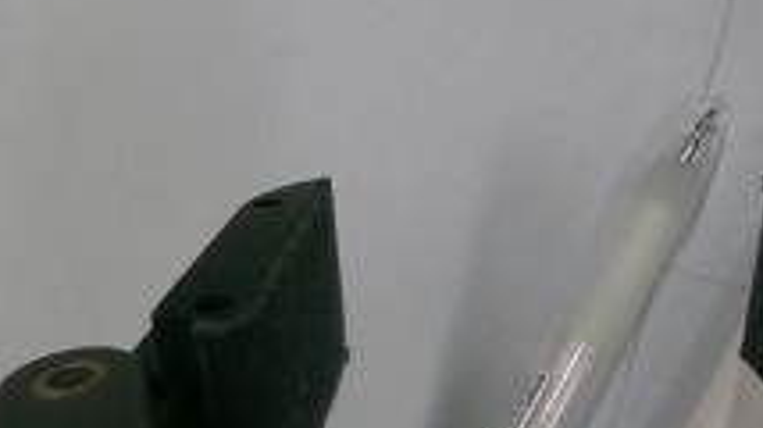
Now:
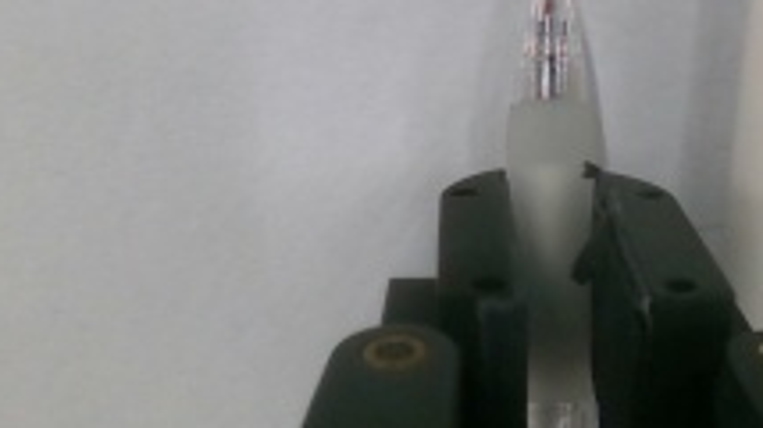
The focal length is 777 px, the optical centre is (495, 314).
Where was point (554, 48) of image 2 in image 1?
[702, 137]
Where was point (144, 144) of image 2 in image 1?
[399, 81]
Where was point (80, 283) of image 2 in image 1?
[313, 152]
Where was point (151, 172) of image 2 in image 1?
[395, 101]
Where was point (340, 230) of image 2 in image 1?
[505, 190]
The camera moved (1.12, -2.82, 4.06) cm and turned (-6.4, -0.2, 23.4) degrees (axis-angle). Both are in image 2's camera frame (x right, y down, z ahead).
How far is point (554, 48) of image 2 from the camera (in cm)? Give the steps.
Match in image 1: (702, 137)
Lens distortion: small
With the camera's turn undone = (702, 137) rotated by (6.4, 0.2, -23.4) degrees = (604, -27)
Parallax in y = -27 − 48 = -75 px
Pixels from centre = -27 − 314 = -341 px
Depth = (focal length × move down − pixels from centre × move ahead) ÷ parallax = (777 × (-2.82) − (-341) × 4.06) ÷ (-75) = (-2191.14 − (-1384.46)) ÷ (-75) = -806.68 ÷ (-75) = 10.8 cm
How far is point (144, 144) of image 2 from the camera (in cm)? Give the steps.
Match in image 1: (399, 81)
Lens distortion: small
With the camera's turn undone = (399, 81) rotated by (6.4, 0.2, -23.4) degrees = (293, 45)
Parallax in x = 293 − 144 = 149 px
Pixels from centre = 293 − 495 = -202 px
Depth = (focal length × move right − pixels from centre × move ahead) ÷ parallax = (777 × 1.12 − (-202) × 4.06) ÷ 149 = (870.24 − (-820.12)) ÷ 149 = 1690.36 ÷ 149 = 11.3 cm
